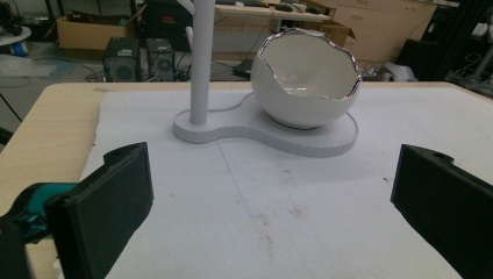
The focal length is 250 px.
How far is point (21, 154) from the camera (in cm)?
27.0
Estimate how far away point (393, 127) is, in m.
0.405
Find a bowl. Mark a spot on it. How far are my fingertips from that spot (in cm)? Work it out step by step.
Where the fingertips would meet: at (268, 156), depth ≈ 11.4 cm
Bowl: at (305, 81), depth ≈ 36.6 cm
Forward = object depth - fingertip depth = 36.6 - 11.4 = 25.2 cm
Right of the fingertips ≈ 7.5 cm
Down from the fingertips ≈ -9.1 cm
Total distance = sqrt(forward^2 + right^2 + down^2) = sqrt(25.2^2 + 7.5^2 + (-9.1)^2) = 27.8 cm
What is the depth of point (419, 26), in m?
2.910
